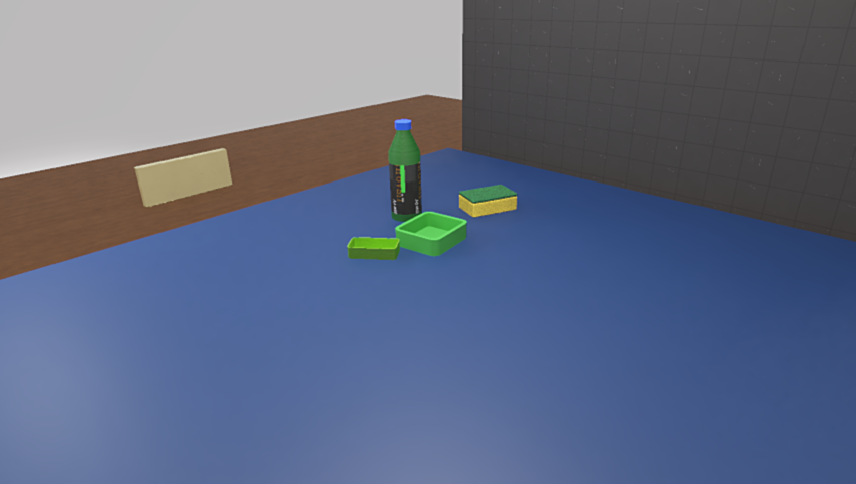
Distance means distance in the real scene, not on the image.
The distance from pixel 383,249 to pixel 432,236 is 5 in.
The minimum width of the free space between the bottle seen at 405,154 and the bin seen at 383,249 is 5 in.
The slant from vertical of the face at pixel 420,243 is 1°.
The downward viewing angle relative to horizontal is 25°.
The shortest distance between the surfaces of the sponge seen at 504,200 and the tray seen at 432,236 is 3 in.
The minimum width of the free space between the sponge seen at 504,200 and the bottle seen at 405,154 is 3 in.
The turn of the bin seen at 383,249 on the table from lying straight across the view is 7°.
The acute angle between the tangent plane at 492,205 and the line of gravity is 1°.
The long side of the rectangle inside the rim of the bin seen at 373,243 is 3 in.
